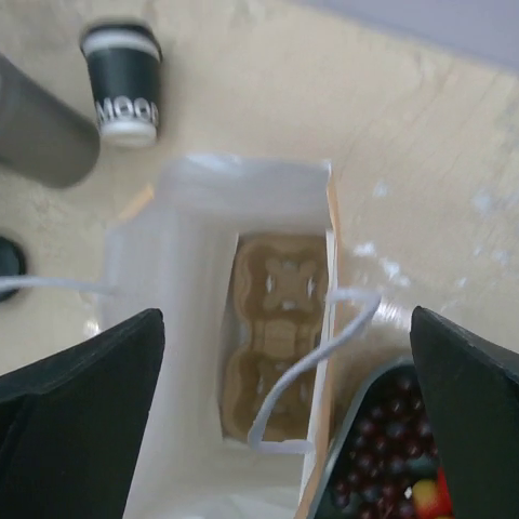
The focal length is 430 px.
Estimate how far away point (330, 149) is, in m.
0.49
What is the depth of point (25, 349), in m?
0.53
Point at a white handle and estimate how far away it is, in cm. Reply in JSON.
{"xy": [360, 296], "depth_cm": 47.0}
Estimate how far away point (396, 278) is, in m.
0.47
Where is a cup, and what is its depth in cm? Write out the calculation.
Pixel: (122, 51)
Endpoints: (91, 84), (160, 84)
Size in the image = 160 − 91 = 69 px
Physical size ≈ 7.5 cm
Depth = focal length × physical size ÷ size in the image = 430 × 7.5 ÷ 69 = 46.7 cm
